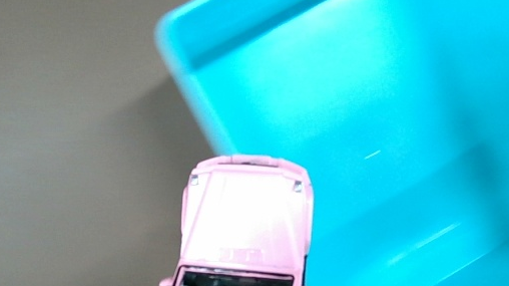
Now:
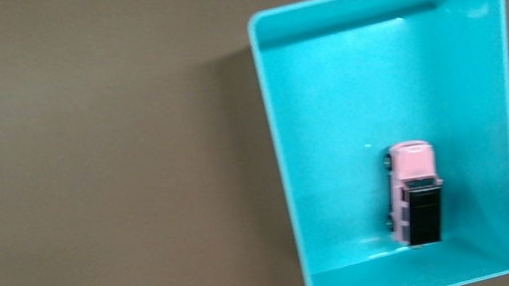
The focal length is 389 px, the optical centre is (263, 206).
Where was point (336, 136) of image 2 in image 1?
[326, 154]
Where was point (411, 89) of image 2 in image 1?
[407, 67]
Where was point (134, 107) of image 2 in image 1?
[47, 190]
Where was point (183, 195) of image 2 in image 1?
[148, 284]
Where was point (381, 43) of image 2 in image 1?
[353, 17]
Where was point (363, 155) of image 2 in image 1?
[367, 167]
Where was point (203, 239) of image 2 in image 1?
out of view
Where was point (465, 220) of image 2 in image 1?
out of view
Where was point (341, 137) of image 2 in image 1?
[333, 153]
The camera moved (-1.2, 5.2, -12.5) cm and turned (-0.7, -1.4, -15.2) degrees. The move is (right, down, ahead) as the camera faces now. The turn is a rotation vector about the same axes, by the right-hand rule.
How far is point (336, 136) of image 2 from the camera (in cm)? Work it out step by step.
Match in image 1: (326, 154)
Lens distortion: small
With the camera's turn undone = (326, 154) rotated by (0.7, 1.4, 15.2) degrees = (348, 169)
Parallax in y = 169 - 136 = 33 px
Pixels from centre = 169 - 206 = -37 px
Depth = (focal length × move down - pixels from centre × move ahead) / parallax = (389 × 5.2 - (-37) × (-12.5)) / 33 = (2022.8 - 462.5) / 33 = 1560.3 / 33 = 47.3 cm
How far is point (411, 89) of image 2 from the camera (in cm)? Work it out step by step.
Match in image 1: (407, 67)
Lens distortion: small
With the camera's turn undone = (407, 67) rotated by (0.7, 1.4, 15.2) degrees = (451, 105)
Parallax in x = 451 - 411 = 40 px
Pixels from centre = 451 - 263 = 188 px
Depth = (focal length × move right - pixels from centre × move ahead) / parallax = (389 × (-1.2) - 188 × (-12.5)) / 40 = (-466.8 - (-2350)) / 40 = 1883.2 / 40 = 47.1 cm
